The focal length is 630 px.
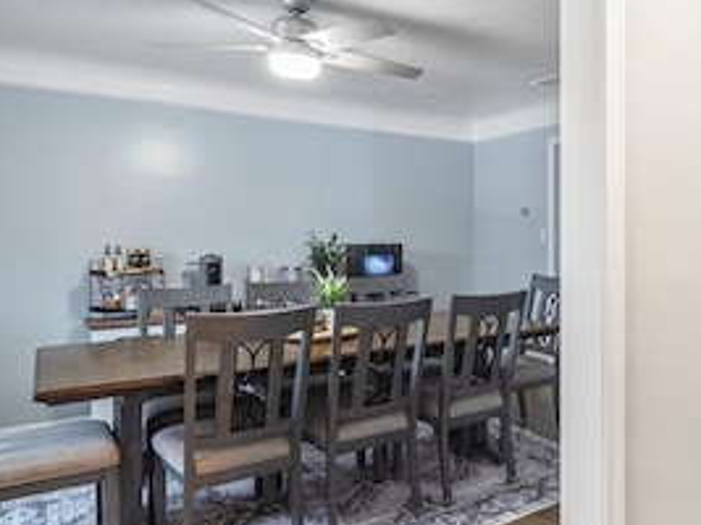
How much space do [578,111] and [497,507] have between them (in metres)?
2.27

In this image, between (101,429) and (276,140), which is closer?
(101,429)

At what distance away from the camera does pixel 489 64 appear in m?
4.38

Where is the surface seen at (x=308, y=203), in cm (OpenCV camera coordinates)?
(-27, -53, 587)

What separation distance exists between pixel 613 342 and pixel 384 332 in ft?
5.70

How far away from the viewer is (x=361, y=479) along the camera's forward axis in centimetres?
360

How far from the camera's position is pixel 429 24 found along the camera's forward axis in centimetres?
372

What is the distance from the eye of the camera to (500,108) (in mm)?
5777

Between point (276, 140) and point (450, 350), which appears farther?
point (276, 140)

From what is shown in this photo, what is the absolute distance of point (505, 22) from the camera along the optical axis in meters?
3.50

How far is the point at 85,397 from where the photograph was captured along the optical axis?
2646 mm

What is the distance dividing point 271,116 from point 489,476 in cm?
358

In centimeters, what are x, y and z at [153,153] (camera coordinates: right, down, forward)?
(-133, -83, 533)

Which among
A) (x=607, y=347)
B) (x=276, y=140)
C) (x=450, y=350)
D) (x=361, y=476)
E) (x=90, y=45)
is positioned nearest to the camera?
(x=607, y=347)

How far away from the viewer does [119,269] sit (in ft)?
16.8

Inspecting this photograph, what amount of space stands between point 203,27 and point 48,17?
0.78 metres

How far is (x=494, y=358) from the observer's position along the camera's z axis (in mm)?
3319

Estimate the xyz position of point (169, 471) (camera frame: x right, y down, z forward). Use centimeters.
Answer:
(-64, 82, 285)

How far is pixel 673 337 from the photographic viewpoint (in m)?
1.45

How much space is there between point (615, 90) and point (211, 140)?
4.53m

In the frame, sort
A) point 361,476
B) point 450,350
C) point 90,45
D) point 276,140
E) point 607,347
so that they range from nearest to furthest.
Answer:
point 607,347 → point 450,350 → point 361,476 → point 90,45 → point 276,140

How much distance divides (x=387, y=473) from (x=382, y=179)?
322 centimetres
